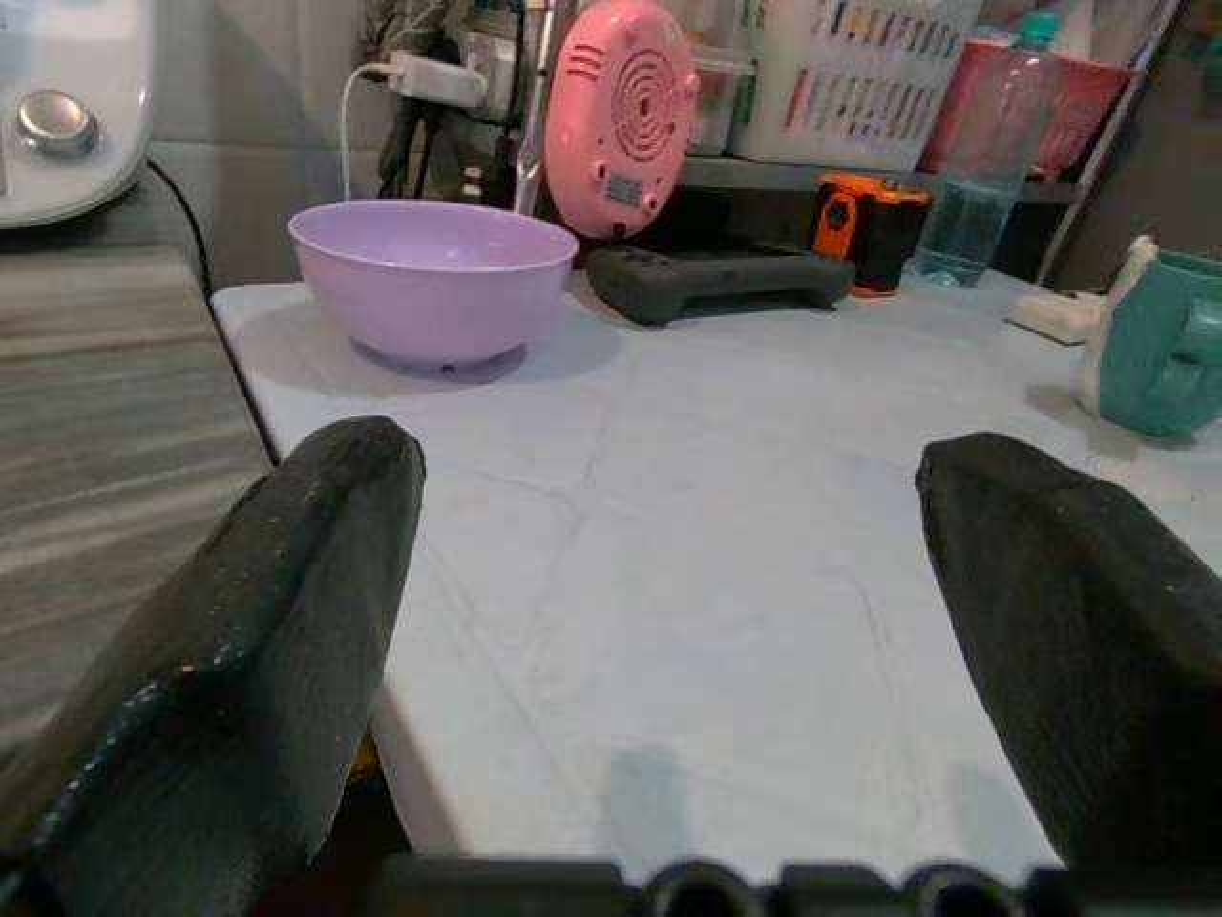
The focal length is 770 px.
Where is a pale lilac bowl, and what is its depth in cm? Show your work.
Pixel: (430, 281)
Opposite edges: (308, 283), (562, 283)
Apparent span = 562 - 308 = 254 px
Actual span ≈ 12.4 cm
Depth = focal length * actual span / apparent span = 770 * 12.4 / 254 = 37.6 cm
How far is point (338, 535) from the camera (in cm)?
7.0
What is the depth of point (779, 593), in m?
0.274
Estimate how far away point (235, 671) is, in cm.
5.6
